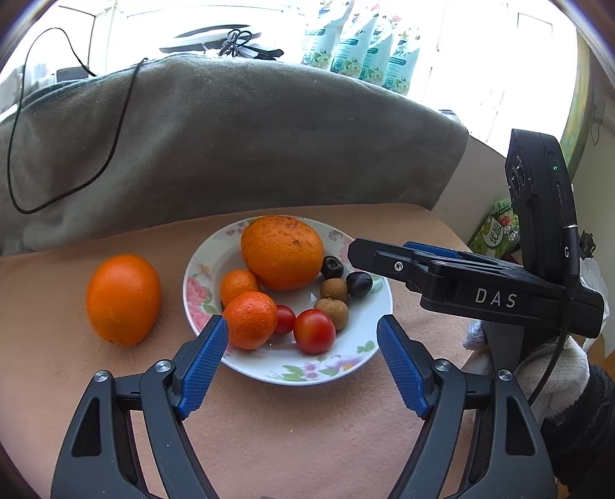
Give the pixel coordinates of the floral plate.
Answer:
(308, 374)

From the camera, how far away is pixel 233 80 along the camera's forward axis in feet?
0.53

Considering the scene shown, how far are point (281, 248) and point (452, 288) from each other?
12.8 centimetres

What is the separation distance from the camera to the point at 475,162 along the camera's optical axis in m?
0.39

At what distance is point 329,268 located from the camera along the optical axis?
221mm

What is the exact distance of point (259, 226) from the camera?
0.19 meters

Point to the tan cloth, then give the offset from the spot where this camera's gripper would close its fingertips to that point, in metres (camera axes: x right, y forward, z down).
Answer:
(308, 441), offset (0.004, -0.004, 0.095)

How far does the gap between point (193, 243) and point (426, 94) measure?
1444 millimetres

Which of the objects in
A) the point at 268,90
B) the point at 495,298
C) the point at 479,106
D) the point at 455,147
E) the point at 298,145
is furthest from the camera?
the point at 479,106

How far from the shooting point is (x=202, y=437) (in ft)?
0.38

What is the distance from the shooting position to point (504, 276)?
7.3 cm

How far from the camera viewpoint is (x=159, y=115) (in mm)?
156

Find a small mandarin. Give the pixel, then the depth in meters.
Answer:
[251, 319], 0.139 meters

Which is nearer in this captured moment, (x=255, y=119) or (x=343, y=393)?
(x=343, y=393)

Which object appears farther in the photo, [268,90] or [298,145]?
[298,145]

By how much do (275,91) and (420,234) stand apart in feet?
0.94

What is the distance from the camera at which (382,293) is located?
205 mm

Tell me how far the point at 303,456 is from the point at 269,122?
28.2 centimetres

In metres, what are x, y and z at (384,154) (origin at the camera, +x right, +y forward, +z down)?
(0.111, 0.289, -0.138)

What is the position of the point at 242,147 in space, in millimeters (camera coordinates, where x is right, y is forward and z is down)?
(-59, 209, -105)
